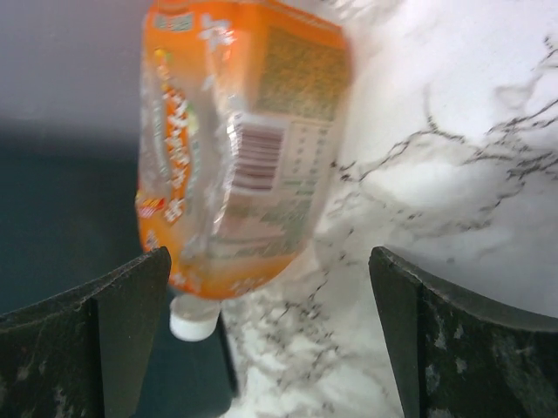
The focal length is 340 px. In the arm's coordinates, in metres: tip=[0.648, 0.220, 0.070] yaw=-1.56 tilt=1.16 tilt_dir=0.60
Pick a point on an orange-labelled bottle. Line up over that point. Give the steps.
Orange-labelled bottle: pixel (244, 148)
Spot straight below the gripper: (337, 248)
Offset right in the image ≈ 0.005 m, after correcting for the viewing angle (in raw pixels, the point is left of the landing spot)
Offset up in the image ≈ 0.045 m
Image right, in the arm's axes = (cos(yaw), sin(yaw)) = (cos(-1.56), sin(-1.56)) = (0.011, -1.000)
Image up, in the arm's axes = (-sin(yaw), cos(yaw)) = (1.000, 0.011)
Move = offset right × image right + offset up × image up = 0.005 × (0.011, -1.000) + 0.045 × (1.000, 0.011) = (0.045, -0.005) m
Goal = tip + move = (0.648, 0.220) + (0.045, -0.005) = (0.693, 0.215) m
Distance to move = √(0.045² + (-0.005)²) = 0.045 m
Lined up to begin with (within 0.02 m)? 0.045 ≥ 0.02, so no
